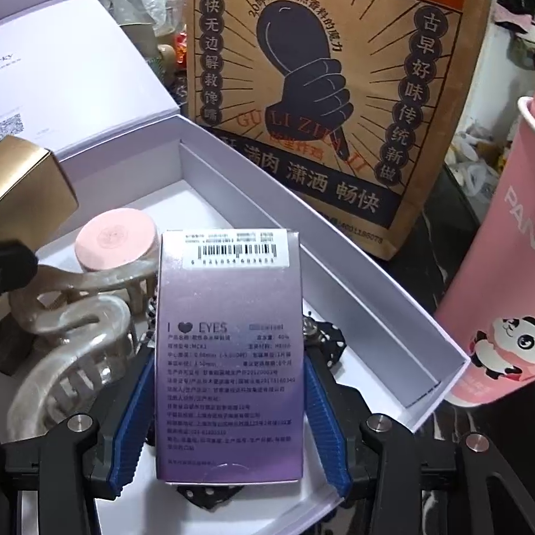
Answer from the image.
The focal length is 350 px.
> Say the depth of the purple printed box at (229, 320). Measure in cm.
11.1 cm
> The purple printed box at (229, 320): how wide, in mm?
48 mm
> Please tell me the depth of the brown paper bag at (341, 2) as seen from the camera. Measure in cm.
11.6 cm
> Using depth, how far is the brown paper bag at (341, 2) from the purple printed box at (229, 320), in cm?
14.6 cm
